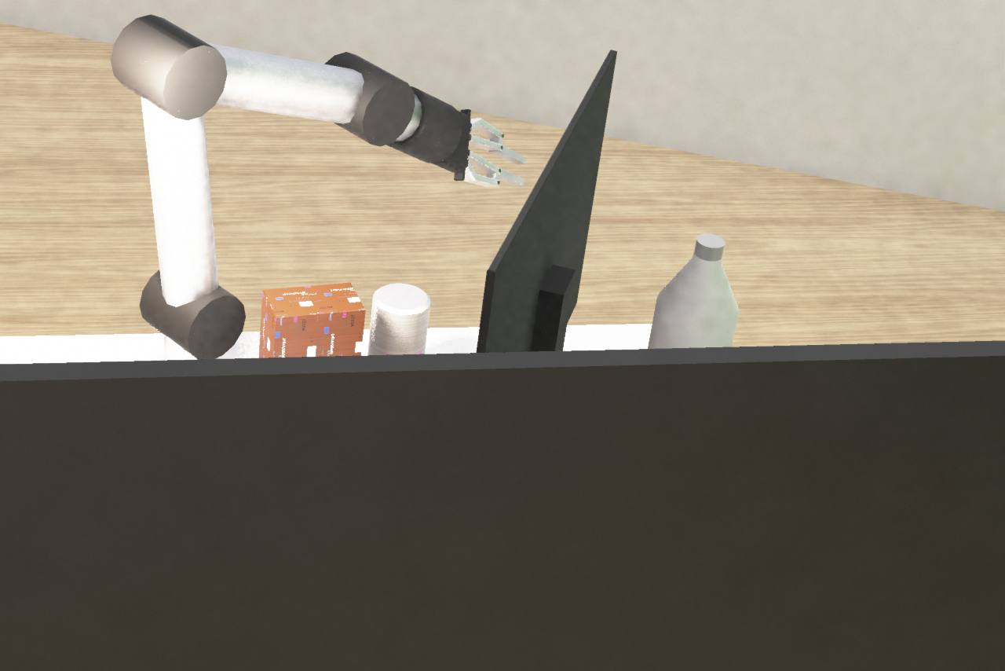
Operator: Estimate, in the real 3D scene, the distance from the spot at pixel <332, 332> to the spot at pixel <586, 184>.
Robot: 0.32 m
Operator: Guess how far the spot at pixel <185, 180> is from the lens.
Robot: 1.97 m
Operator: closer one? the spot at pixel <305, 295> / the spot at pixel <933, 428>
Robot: The spot at pixel <933, 428>
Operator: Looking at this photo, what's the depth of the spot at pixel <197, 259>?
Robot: 2.03 m
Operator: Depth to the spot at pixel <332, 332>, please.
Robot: 2.08 m
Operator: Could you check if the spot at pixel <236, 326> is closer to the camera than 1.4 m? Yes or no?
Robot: No
